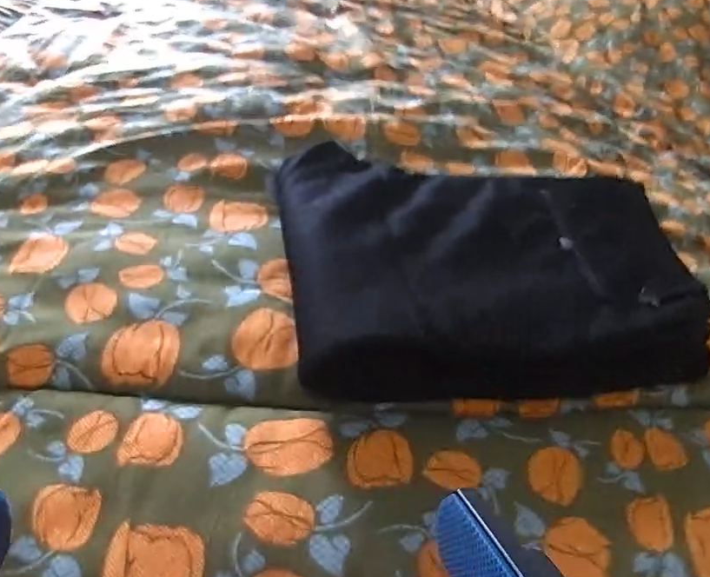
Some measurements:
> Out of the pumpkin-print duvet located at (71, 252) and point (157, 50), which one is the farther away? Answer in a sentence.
For the pumpkin-print duvet located at (71, 252) versus point (157, 50), the deeper object is point (157, 50).
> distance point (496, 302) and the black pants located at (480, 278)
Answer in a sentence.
The distance separating point (496, 302) and the black pants located at (480, 278) is roughly 2.5 centimeters.
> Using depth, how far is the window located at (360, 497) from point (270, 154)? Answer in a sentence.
The camera can't see the window from here.
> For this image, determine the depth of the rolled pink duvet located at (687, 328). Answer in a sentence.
I'd need a view that shows the rolled pink duvet, and this one doesn't.
